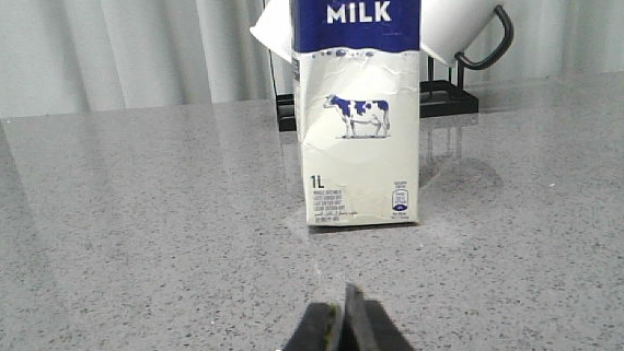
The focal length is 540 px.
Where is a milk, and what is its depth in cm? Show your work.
Location: (355, 21)
Edges: (296, 100), (418, 100)
Size in the image = 418 - 296 = 122 px
Physical size ~ 7.2 cm
Distance = focal length * physical size / size in the image = 540 * 7.2 / 122 = 31.9 cm
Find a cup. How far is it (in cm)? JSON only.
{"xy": [272, 28], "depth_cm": 52.2}
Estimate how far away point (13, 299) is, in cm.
29.8
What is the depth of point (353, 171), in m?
0.331
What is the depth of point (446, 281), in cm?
28.7
